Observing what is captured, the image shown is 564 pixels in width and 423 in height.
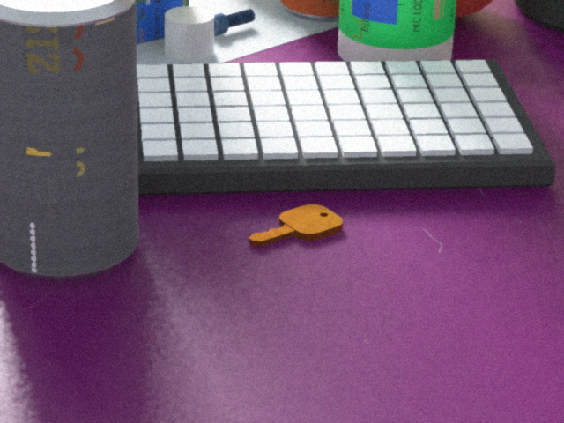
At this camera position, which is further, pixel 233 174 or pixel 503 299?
pixel 233 174

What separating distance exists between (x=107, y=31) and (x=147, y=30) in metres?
0.287

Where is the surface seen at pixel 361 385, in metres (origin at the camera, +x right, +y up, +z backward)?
(0.031, -0.068, -0.665)

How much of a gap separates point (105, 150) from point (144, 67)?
0.197m

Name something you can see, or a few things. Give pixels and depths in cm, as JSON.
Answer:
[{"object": "cap", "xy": [189, 33], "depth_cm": 94.4}, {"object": "bolt", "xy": [232, 20], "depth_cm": 98.7}]

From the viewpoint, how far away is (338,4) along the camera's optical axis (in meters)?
1.003

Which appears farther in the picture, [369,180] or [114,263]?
[369,180]

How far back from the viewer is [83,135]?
698 mm

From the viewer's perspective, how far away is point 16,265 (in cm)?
72.9

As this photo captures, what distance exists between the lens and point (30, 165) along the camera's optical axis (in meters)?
0.703

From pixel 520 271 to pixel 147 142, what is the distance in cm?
19.1

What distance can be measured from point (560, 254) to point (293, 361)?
153 millimetres

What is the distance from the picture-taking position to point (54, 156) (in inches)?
27.54

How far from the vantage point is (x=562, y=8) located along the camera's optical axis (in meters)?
0.998

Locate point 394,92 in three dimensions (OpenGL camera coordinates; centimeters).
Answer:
(5.8, 6.1, -88.4)

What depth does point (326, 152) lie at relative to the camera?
81.2 cm

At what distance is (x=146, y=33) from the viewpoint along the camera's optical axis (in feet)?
3.186
